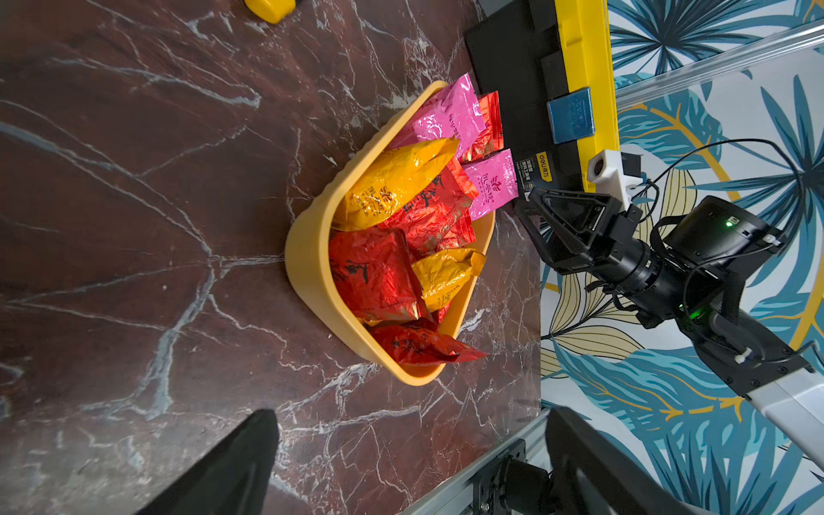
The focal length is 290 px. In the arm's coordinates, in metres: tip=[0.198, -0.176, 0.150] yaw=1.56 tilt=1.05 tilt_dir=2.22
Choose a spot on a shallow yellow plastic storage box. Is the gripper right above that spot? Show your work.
Shallow yellow plastic storage box: pixel (307, 240)
Where the gripper would land: (228, 358)
Error right in the picture ≈ 0.020 m
Error up in the picture ≈ 0.066 m
Picture right, in the arm's axes = (cos(yaw), sin(yaw)) = (cos(1.56), sin(1.56)) = (0.011, 1.000)
Picture up, in the arm's axes = (-sin(yaw), cos(yaw)) = (-1.000, 0.011)
Move = error right * picture right + error up * picture up = 0.020 * (0.011, 1.000) + 0.066 * (-1.000, 0.011) = (-0.066, 0.021) m
Target = tip + move = (0.198, -0.176) + (-0.066, 0.021) = (0.132, -0.155) m
Length of the move = sqrt((-0.066)^2 + 0.021^2) = 0.069 m
Lined up (within 0.02 m)? 0.069 >= 0.02, so no
